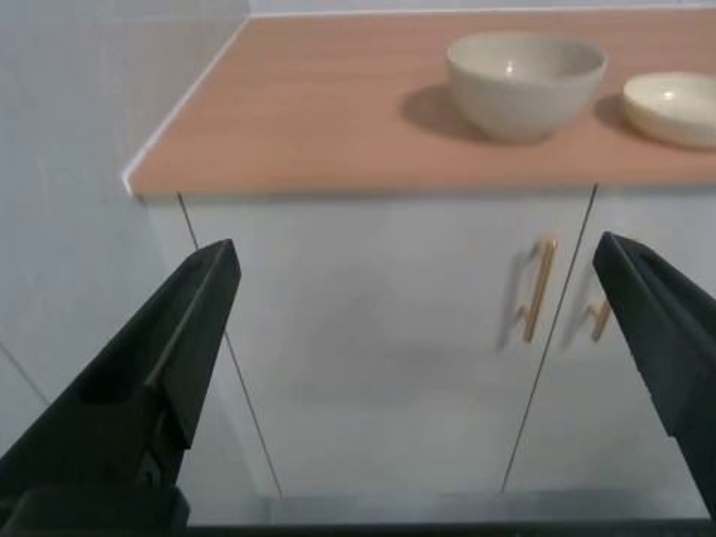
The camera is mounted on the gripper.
The distance of the cabinet doors at (400, 343) from the surface at (579, 164) is about 29.4 centimeters.
In this image, the surface at (431, 461) is behind the surface at (460, 75) by roughly 39.2 centimeters.
Looking through the camera, the cabinet doors at (400, 343) is about 59.7 centimeters away.
The estimated distance from the surface at (460, 75) to the surface at (707, 443) is 39.6 centimeters.
Looking at the surface at (707, 443) and the surface at (579, 164), what sits nearer the lens is the surface at (707, 443).
